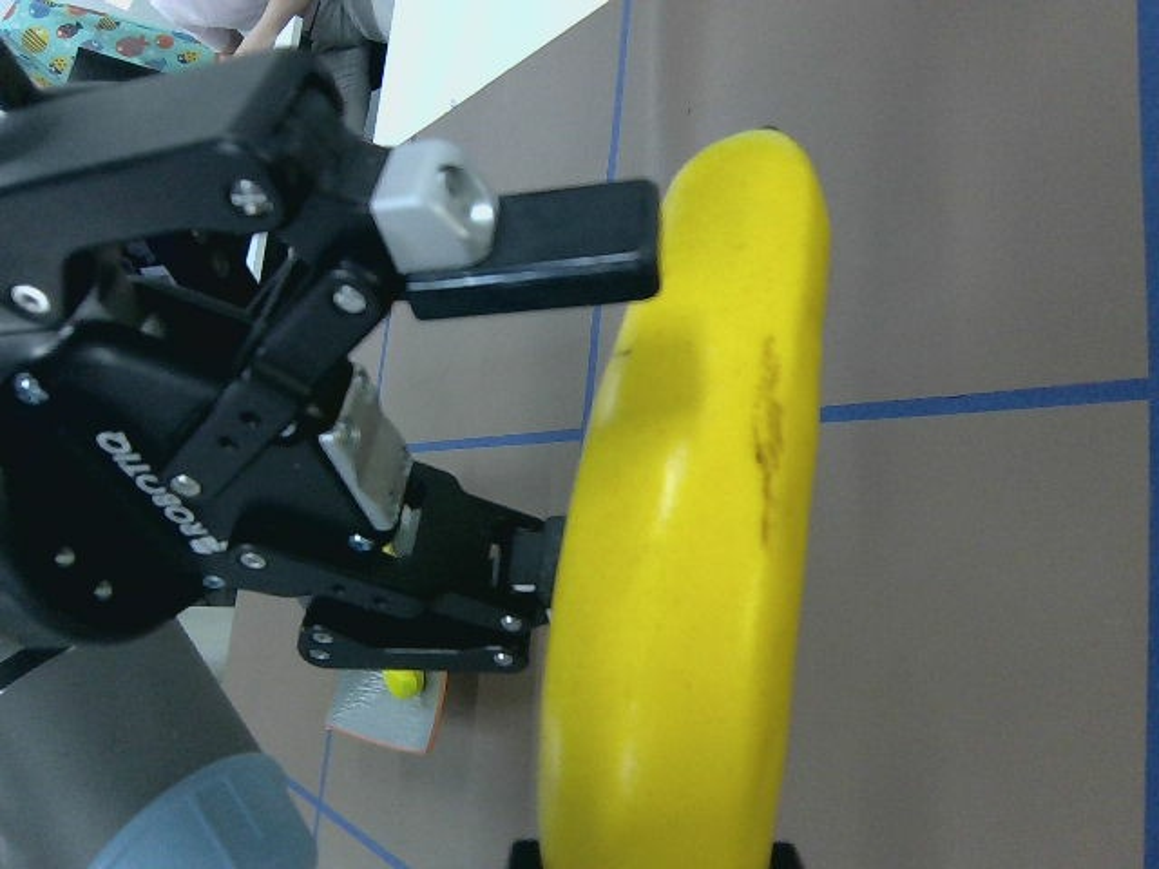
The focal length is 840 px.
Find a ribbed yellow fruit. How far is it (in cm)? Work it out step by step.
Location: (681, 562)
Edges: (575, 490), (807, 514)
Size in the image = √((807 − 575)² + (514 − 490)²) = 233 px
Physical size ≈ 3.7 cm
Distance from the camera = focal length × physical size ÷ size in the image = 840 × 3.7 ÷ 233 = 13.3 cm
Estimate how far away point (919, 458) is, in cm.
44.7
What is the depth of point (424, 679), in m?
0.696
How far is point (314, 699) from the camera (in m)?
0.982
